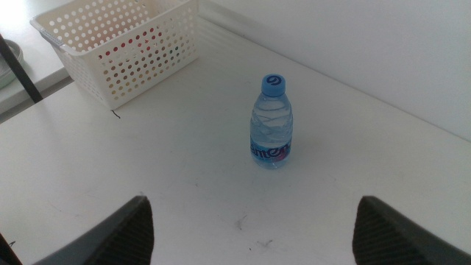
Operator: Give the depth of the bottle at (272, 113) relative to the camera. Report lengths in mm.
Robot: 450 mm
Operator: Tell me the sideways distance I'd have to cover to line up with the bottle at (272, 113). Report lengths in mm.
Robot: right 42 mm
